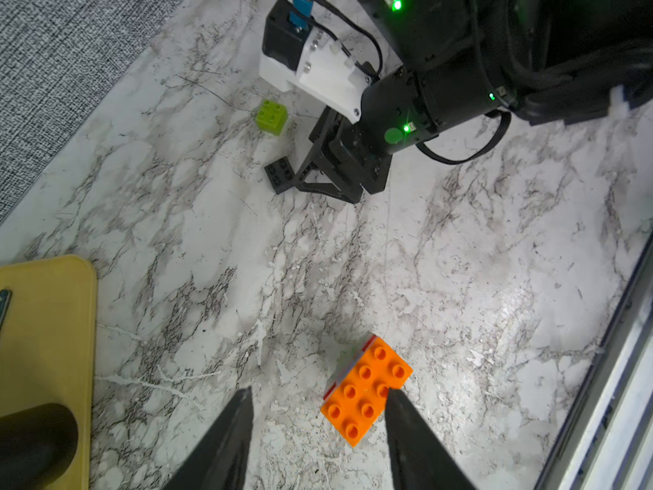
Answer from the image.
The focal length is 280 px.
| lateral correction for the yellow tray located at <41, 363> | Left. |
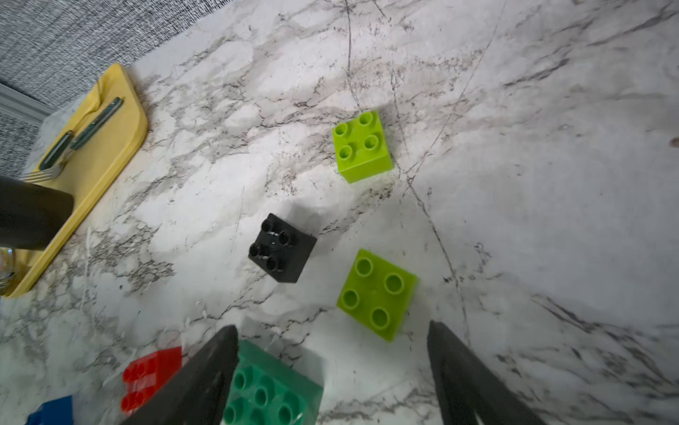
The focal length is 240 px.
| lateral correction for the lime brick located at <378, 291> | Right. |
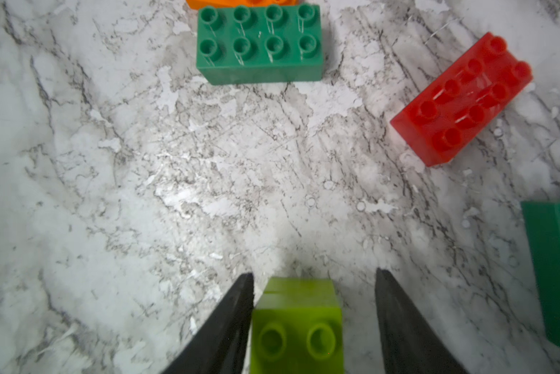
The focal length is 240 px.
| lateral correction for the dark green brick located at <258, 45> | Left. |
